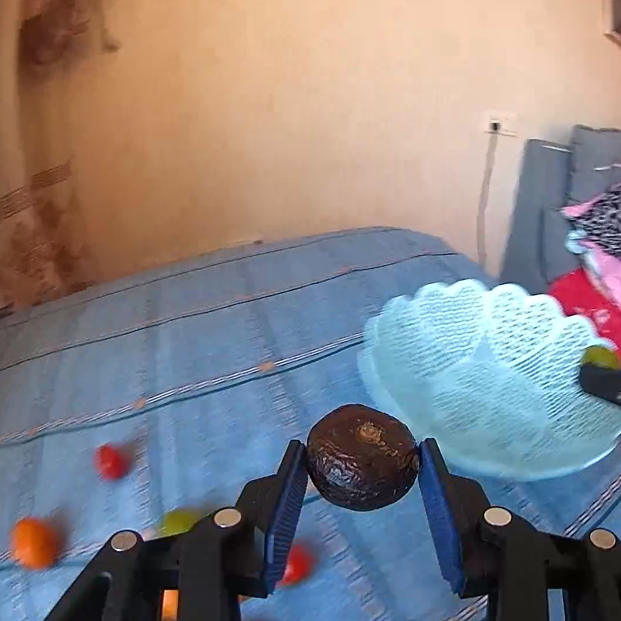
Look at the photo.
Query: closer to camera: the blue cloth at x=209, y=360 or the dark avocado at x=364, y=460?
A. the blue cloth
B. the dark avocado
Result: B
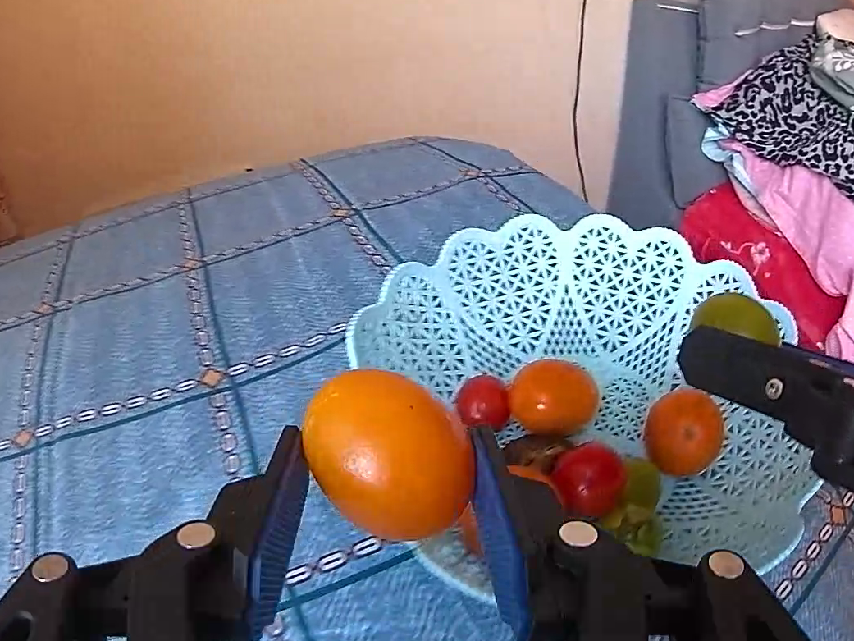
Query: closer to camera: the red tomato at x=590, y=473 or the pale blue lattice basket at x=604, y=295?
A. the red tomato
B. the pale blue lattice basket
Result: A
